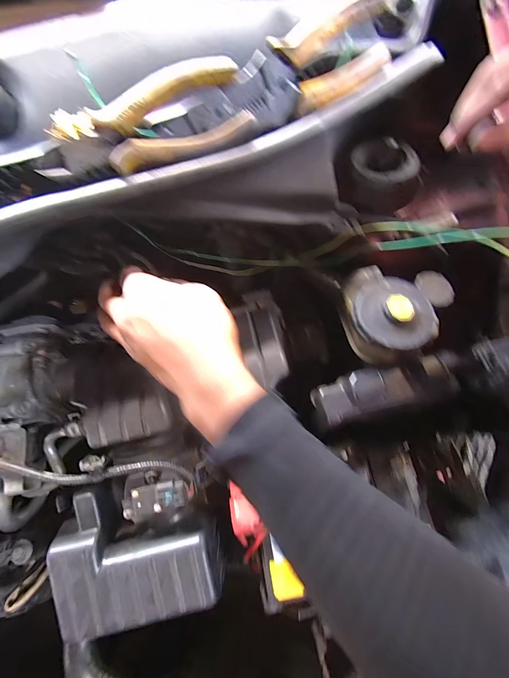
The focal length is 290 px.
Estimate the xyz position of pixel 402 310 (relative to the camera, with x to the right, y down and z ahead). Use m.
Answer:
(0.130, -0.025, 0.252)

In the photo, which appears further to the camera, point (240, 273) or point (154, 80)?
point (240, 273)

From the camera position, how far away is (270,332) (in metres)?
0.304

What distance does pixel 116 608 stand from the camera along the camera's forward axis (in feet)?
0.909

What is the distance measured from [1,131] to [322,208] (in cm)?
30.0

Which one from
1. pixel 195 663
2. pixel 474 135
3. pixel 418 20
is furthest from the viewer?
pixel 195 663

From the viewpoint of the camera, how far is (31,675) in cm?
52.6

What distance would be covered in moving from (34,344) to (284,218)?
309 mm

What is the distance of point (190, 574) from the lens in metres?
0.286

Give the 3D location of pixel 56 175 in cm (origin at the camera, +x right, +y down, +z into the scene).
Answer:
(-13.8, -11.4, 20.0)

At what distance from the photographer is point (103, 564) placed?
285 mm

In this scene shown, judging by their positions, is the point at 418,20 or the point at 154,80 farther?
the point at 418,20

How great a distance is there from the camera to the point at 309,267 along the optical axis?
332mm

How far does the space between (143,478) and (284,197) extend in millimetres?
331

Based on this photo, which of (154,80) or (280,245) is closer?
(154,80)

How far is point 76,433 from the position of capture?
27.8 centimetres

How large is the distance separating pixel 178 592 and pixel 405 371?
12.50 inches

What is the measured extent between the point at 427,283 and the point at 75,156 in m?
0.353

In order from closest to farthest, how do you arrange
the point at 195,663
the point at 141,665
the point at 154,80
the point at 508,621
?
1. the point at 508,621
2. the point at 154,80
3. the point at 141,665
4. the point at 195,663

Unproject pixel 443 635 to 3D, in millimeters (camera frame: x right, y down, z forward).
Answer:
(80, 126, 122)

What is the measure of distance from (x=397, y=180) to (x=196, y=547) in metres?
0.446

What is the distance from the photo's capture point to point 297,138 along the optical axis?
234 millimetres

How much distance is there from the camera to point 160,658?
1.491 feet
